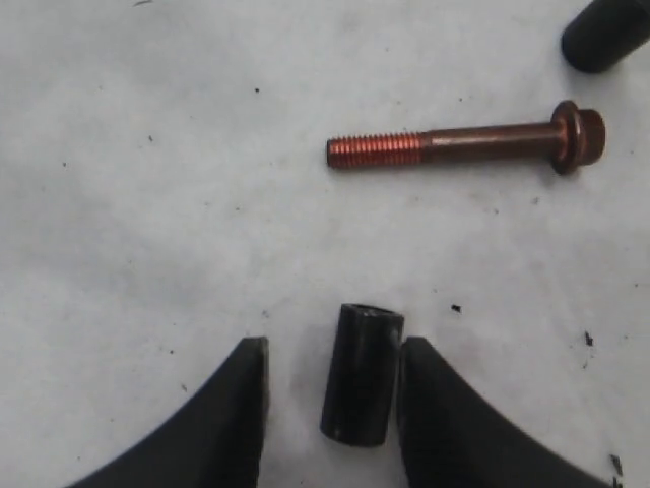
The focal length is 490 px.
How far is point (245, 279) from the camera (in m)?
0.14
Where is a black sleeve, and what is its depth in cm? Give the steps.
Pixel: (363, 375)
Edge pixels: (329, 370), (394, 381)
Span in the image = √((394 − 329)² + (381 − 370)²) = 66 px
True span ≈ 1.7 cm
Depth = focal length × true span / span in the image = 490 × 1.7 / 66 = 12.6 cm
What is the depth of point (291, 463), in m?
0.14
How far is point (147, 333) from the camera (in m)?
0.14
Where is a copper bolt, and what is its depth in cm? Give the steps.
Pixel: (467, 142)
Edge pixels: (373, 168), (605, 131)
Span in the image = √((605 − 373)² + (168 − 131)²) = 235 px
True span ≈ 6.0 cm
Depth = focal length × true span / span in the image = 490 × 6.0 / 235 = 12.5 cm
